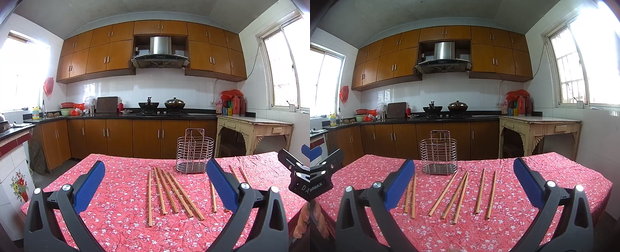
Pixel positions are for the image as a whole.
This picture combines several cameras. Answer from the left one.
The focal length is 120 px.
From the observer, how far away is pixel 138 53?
77.99 inches

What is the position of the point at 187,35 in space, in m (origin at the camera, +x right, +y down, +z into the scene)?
(0.538, -1.494, 1.560)

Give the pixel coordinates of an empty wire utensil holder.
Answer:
[194,152]

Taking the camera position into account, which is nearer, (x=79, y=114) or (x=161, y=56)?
(x=161, y=56)

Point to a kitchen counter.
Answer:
(136, 115)

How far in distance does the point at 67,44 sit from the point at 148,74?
1.88m

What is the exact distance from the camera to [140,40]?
1.80 metres

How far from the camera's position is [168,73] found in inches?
79.98

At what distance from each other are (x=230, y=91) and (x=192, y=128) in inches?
45.98

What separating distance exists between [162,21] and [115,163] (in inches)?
87.21

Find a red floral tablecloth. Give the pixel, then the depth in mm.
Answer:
[121, 195], 309 mm

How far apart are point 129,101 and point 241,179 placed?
2030mm

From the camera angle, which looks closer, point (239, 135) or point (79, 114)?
point (239, 135)

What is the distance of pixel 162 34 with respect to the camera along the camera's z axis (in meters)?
1.58

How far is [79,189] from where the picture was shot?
67mm

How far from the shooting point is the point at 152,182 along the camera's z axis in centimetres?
39.0

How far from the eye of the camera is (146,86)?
2072 millimetres

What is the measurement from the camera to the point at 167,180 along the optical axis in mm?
399

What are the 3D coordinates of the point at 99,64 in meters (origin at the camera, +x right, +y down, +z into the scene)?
(-0.905, -0.997, 1.678)

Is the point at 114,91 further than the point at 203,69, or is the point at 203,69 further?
the point at 114,91
